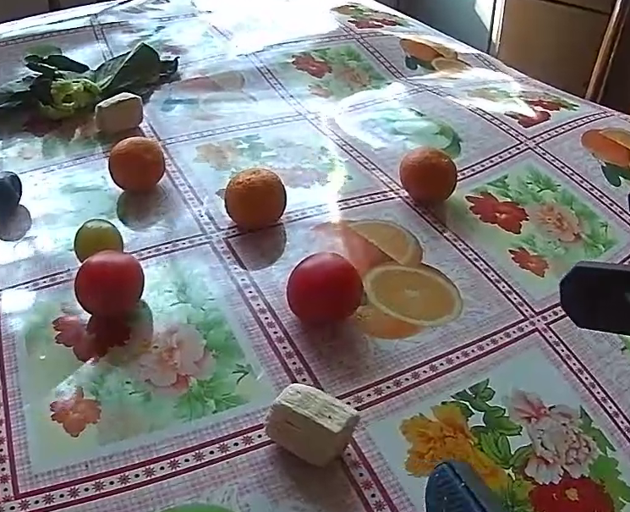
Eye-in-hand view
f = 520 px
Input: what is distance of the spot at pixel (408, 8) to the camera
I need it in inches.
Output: 69.7 in
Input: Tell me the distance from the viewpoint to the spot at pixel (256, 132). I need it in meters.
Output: 0.382 m
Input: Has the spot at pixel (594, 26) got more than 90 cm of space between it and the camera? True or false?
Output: True
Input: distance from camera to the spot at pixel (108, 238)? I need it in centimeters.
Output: 24.1 cm
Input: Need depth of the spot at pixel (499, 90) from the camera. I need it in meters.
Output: 0.459 m
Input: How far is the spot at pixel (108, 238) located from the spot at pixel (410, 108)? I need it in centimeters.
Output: 28.2 cm
